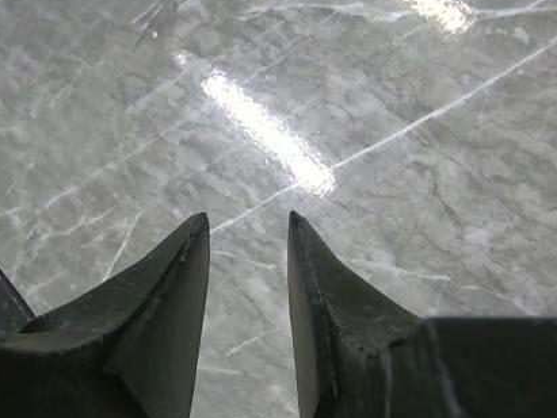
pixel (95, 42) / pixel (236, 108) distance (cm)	13.0
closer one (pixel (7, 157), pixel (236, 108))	pixel (236, 108)
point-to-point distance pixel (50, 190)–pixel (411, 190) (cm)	28.4
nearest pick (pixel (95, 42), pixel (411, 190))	pixel (411, 190)
